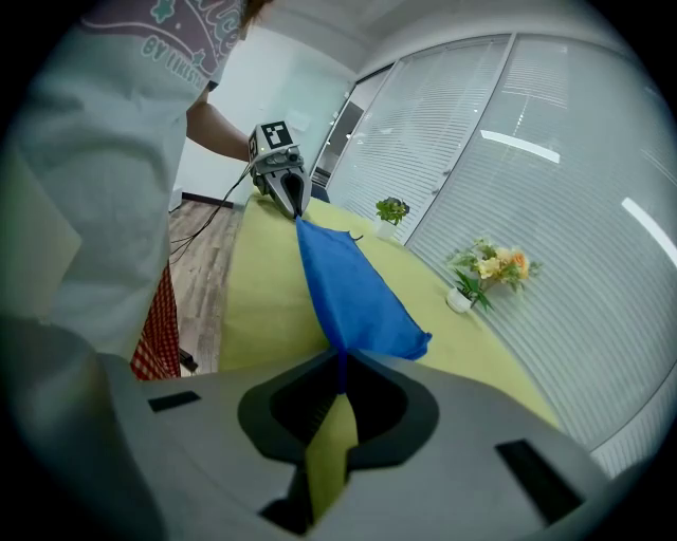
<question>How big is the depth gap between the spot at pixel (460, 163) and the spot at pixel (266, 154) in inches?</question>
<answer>10.0</answer>
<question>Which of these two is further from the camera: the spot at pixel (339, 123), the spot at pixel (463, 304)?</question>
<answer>spot at pixel (339, 123)</answer>
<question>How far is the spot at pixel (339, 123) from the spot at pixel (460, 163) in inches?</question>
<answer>94.2</answer>
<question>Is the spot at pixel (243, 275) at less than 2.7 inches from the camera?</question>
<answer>no</answer>
